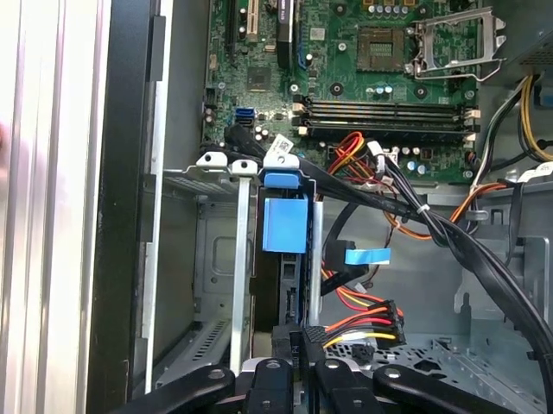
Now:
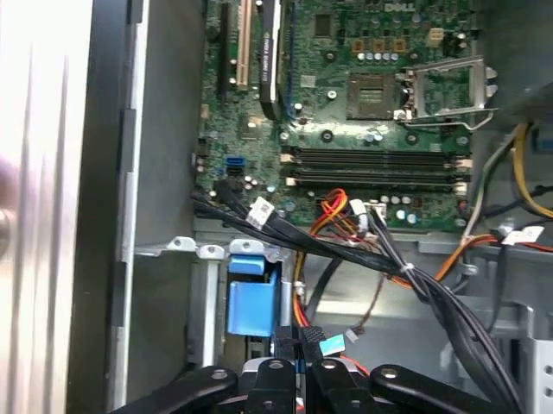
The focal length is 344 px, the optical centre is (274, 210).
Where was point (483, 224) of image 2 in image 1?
[488, 178]
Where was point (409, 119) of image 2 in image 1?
[419, 72]
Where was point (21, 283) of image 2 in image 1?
[12, 243]
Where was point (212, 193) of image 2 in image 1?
[222, 144]
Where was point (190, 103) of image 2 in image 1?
[199, 52]
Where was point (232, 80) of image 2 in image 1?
[241, 29]
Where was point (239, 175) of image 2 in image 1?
[249, 126]
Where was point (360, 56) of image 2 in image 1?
[370, 9]
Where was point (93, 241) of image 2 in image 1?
[121, 149]
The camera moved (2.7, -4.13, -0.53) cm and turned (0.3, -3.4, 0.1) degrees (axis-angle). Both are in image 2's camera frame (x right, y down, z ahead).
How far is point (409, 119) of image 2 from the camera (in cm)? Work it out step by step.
In image 1: (419, 72)
Lens distortion: small
Corrected for the turn = (419, 72) rotated by (-0.3, 3.4, -0.1) degrees = (443, 70)
Parallax in y = 70 - 119 = -49 px
Pixels from centre = 70 - 210 = -140 px
Depth = (focal length * move down - pixels from centre * move ahead) / parallax = (344 * (-4.13) - (-140) * (-0.53)) / (-49) = (-1420.72 - 74.2) / (-49) = -1494.92 / (-49) = 30.5 cm
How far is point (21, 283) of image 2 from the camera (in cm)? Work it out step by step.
In image 1: (12, 243)
Lens distortion: small
Corrected for the turn = (12, 243) rotated by (-0.3, 3.4, -0.1) degrees = (43, 244)
Parallax in y = 244 - 283 = -39 px
Pixels from centre = 244 - 210 = 34 px
Depth = (focal length * move down - pixels from centre * move ahead) / parallax = (344 * (-4.13) - 34 * (-0.53)) / (-39) = (-1420.72 - (-18.02)) / (-39) = -1402.7 / (-39) = 36.0 cm
